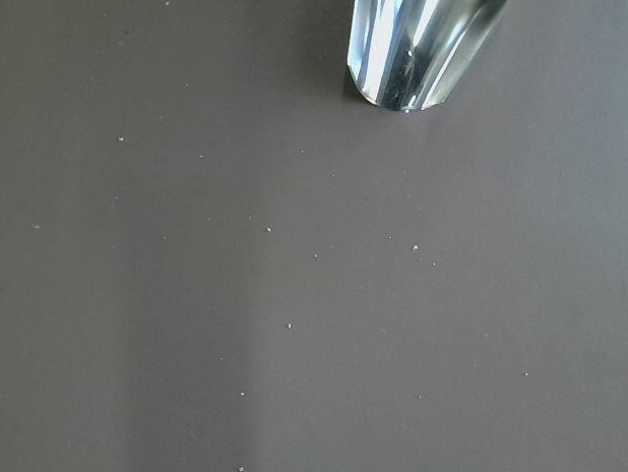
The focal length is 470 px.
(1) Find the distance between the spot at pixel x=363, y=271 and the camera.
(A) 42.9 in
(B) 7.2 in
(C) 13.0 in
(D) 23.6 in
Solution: C
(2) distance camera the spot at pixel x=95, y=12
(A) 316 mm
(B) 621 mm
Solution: A
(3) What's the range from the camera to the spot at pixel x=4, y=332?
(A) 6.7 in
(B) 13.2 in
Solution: B
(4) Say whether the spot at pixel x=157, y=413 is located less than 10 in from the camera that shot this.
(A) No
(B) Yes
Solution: A
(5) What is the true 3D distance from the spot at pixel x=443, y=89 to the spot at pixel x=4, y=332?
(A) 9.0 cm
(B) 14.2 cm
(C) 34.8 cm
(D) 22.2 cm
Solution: C
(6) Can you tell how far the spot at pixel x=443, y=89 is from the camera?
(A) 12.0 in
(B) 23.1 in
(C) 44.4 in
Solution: A
